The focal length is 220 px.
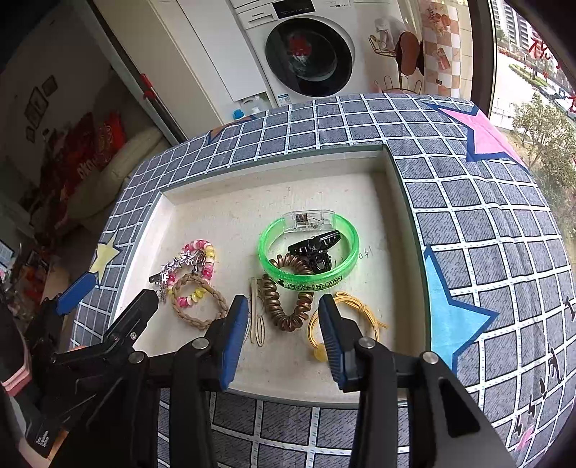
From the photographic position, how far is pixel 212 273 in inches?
8.13

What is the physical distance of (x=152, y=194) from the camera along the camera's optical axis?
34.9 cm

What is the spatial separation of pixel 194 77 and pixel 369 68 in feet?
3.080

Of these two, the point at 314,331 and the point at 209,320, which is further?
the point at 209,320

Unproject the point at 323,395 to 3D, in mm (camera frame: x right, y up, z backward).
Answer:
(29, -104, -126)

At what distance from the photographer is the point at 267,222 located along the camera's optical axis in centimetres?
21.6

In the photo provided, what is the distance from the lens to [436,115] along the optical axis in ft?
0.752

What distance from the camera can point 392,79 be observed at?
899mm

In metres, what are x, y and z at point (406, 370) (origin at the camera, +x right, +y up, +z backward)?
(0.046, -0.046, -0.063)

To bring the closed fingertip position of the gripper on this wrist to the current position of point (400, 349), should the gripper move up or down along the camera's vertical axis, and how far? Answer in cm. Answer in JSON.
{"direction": "down", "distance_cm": 3.4}

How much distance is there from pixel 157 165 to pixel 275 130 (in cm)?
28.3

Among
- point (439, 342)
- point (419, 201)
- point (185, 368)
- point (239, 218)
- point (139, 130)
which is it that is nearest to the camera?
point (185, 368)

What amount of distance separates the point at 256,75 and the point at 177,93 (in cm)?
49.7

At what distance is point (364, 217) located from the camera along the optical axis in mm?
185

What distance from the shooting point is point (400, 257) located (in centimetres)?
15.5

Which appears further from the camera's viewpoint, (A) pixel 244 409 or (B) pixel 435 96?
(B) pixel 435 96

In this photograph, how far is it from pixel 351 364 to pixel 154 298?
0.134m

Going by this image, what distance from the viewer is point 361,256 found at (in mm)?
168

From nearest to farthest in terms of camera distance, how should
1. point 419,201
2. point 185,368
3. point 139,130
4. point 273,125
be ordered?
point 185,368 < point 419,201 < point 273,125 < point 139,130

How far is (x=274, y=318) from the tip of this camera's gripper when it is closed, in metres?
0.032

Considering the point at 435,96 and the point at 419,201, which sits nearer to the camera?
the point at 419,201

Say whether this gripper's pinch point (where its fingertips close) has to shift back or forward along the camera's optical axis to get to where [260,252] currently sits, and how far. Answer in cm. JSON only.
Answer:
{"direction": "forward", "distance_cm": 3.6}

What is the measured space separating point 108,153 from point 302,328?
68.26 inches

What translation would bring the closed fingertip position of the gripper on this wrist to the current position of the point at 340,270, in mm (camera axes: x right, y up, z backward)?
(37, 20, -10)

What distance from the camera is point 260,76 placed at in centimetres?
103.1

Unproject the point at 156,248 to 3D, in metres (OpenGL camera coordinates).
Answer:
(-0.165, -0.004, -0.258)

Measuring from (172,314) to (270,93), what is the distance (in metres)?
1.379
